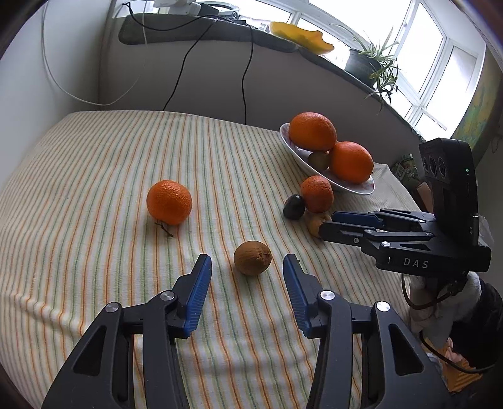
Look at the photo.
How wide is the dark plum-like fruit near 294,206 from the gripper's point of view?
22 millimetres
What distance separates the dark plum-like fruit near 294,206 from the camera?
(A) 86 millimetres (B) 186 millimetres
(B)
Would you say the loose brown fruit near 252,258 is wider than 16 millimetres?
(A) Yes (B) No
(A)
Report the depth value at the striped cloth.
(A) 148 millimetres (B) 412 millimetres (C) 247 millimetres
(A)
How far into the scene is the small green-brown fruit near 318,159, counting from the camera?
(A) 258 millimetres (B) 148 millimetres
(A)
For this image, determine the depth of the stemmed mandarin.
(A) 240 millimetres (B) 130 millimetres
(B)
